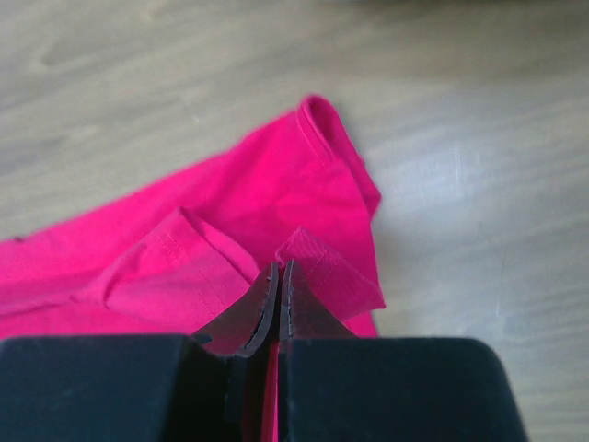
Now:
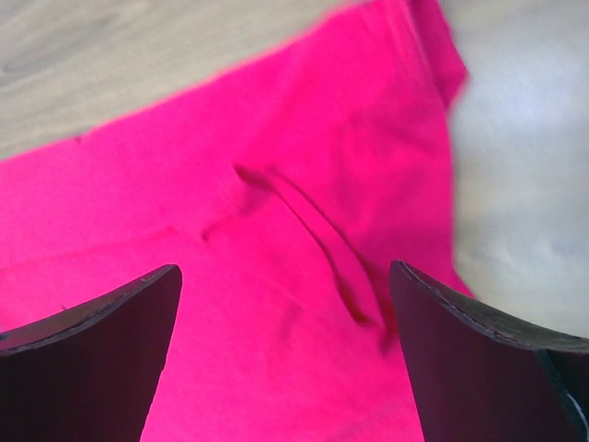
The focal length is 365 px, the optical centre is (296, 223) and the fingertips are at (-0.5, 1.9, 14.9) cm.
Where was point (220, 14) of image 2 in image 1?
[168, 139]
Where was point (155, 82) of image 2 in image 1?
[101, 195]
